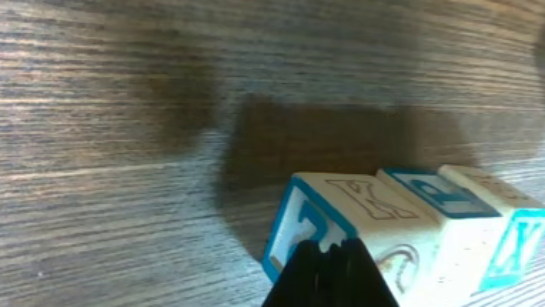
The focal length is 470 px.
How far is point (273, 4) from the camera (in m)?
0.103
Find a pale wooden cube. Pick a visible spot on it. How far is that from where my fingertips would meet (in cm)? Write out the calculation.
Where the fingertips would meet: at (329, 265), depth ≈ 9.5 cm
Pale wooden cube: at (340, 206), depth ≈ 10.9 cm
Ahead = object depth - fingertip depth = 10.9 - 9.5 = 1.4 cm
Right of the fingertips ≈ 0.2 cm
Down from the fingertips ≈ -0.9 cm
Straight-line distance = √(ahead² + right² + down²) = √(1.4² + 0.2² + (-0.9)²) = 1.7 cm
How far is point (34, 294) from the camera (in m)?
0.095
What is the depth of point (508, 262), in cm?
14.3
